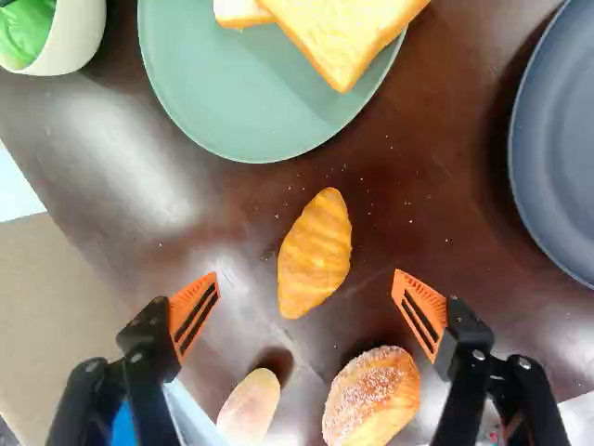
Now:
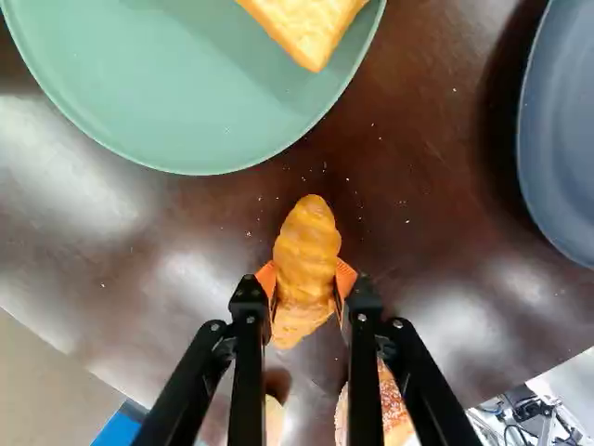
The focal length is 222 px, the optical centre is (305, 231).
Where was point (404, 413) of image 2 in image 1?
[388, 397]
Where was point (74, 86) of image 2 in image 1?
[176, 93]
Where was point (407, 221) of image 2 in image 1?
[411, 221]
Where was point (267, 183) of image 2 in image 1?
[297, 176]
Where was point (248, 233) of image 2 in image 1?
[276, 215]
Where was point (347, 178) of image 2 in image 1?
[361, 178]
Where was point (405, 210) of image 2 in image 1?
[408, 210]
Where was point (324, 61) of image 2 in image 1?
[349, 86]
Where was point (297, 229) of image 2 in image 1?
[314, 212]
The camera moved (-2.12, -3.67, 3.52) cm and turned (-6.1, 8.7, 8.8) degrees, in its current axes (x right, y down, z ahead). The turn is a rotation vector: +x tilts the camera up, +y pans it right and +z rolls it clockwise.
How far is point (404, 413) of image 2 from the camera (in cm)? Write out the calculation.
Match in image 1: (388, 397)
Lens distortion: small
With the camera's turn undone = (388, 397) rotated by (6.1, -8.7, -8.8) degrees = (367, 346)
Shift in y = 346 - 413 = -67 px
Pixels from centre = 346 - 231 = 115 px
Depth = (focal length * move down - pixels from centre * move ahead) / shift = (222 * (-3.67) - 115 * 3.52) / (-67) = (-814.74 - 404.8) / (-67) = -1219.54 / (-67) = 18.2 cm
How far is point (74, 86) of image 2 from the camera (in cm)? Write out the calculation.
Match in image 1: (176, 93)
Lens distortion: too large to triangulate
Estimated depth ~ 15.2 cm
